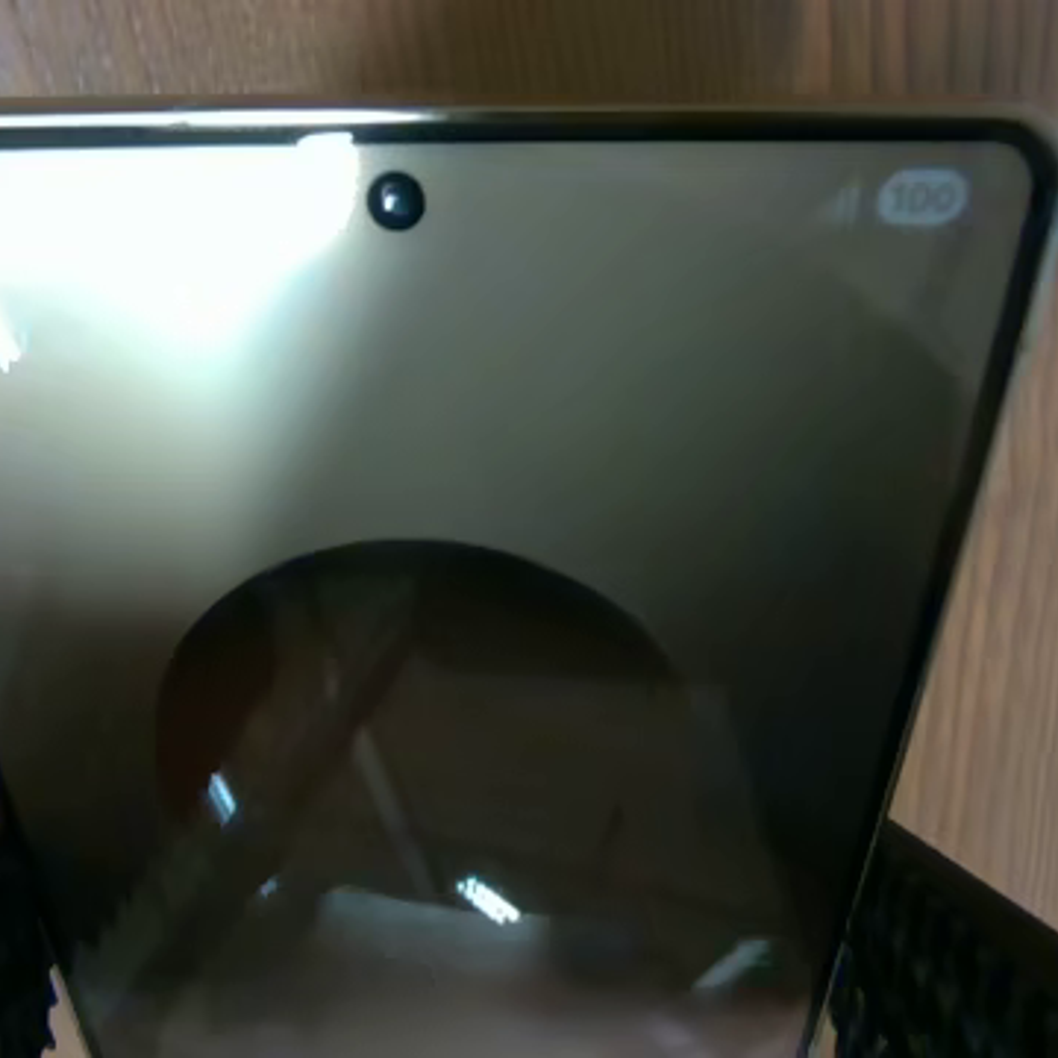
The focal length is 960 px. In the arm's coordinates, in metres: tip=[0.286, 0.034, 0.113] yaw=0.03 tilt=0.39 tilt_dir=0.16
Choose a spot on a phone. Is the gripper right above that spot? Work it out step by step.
Phone: at (427, 427)
Spot straight below the gripper: (453, 868)
Error right in the image ≈ -0.006 m
Error up in the image ≈ 0.049 m
Image right, in the arm's axes = (cos(yaw), sin(yaw)) = (cos(0.03), sin(0.03)) = (1.000, 0.030)
Image up, in the arm's axes = (-sin(yaw), cos(yaw)) = (-0.030, 1.000)
Move = error right · image right + error up · image up = -0.006 · (1.000, 0.030) + 0.049 · (-0.030, 1.000) = (-0.007, 0.049) m
Goal = tip + move = (0.286, 0.034) + (-0.007, 0.049) = (0.279, 0.083) m
Length of the move = √((-0.007)² + 0.049²) = 0.049 m
Lined up (within 0.02 m)? 0.049 ≥ 0.02, so no
